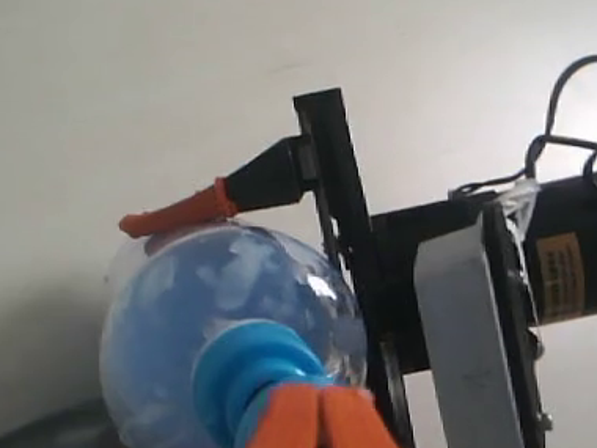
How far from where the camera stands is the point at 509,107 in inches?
23.82

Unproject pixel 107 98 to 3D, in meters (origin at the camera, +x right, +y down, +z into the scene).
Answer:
(-0.110, -0.072, 0.451)

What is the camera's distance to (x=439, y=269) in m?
0.237

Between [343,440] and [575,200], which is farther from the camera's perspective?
[575,200]

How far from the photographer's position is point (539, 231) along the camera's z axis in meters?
0.282

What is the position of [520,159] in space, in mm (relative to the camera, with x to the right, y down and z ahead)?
(170, -49, 588)

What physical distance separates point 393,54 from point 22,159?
281 millimetres

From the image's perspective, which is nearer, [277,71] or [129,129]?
[129,129]

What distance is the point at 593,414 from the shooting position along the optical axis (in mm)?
520

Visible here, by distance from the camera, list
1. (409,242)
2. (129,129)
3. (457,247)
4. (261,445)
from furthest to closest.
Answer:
(129,129) → (409,242) → (457,247) → (261,445)

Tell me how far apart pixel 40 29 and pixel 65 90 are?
0.040 meters

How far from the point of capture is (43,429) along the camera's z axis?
353 millimetres

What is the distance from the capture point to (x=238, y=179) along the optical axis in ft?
0.891

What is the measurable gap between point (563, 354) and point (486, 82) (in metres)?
0.217

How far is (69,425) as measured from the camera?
358 millimetres

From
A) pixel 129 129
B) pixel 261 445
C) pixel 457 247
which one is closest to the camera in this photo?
pixel 261 445

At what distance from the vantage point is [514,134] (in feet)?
1.955

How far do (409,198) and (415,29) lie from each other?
0.149 m

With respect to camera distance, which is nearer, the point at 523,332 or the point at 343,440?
the point at 343,440

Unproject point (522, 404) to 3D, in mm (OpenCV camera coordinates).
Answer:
(69, 56, 236)

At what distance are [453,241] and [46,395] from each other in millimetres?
226

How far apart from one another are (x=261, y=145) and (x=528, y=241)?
238 mm

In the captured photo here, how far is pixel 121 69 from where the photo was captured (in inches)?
18.23
